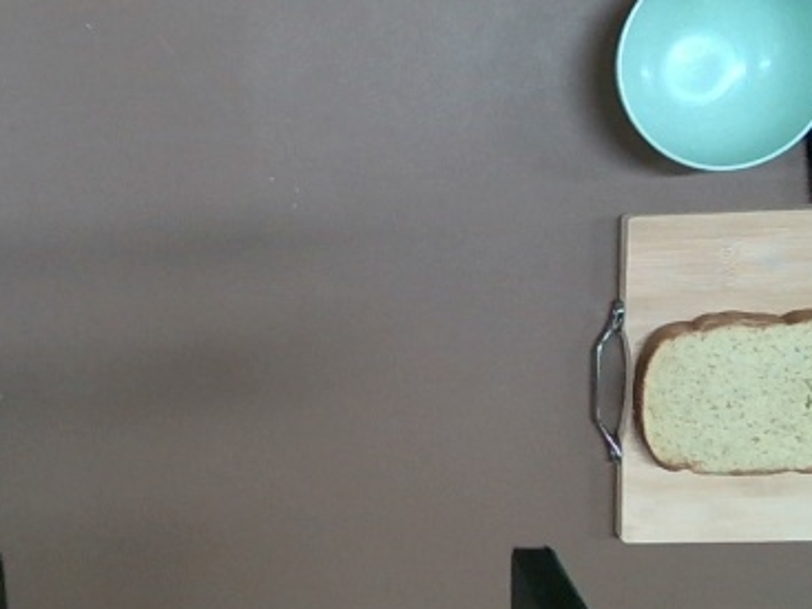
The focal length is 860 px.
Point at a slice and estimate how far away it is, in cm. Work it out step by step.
Position in the image: (742, 393)
Endpoints: (745, 313), (745, 472)
Size in pixels = 472 - 313 = 159 px
Real size ≈ 11.5 cm
Depth = focal length · real size / size in pixels = 860 · 11.5 / 159 = 62.2 cm
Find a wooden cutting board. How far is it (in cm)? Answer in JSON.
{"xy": [757, 260], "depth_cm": 57.8}
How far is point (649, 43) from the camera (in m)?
0.552
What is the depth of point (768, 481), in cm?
60.1
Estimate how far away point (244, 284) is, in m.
0.611
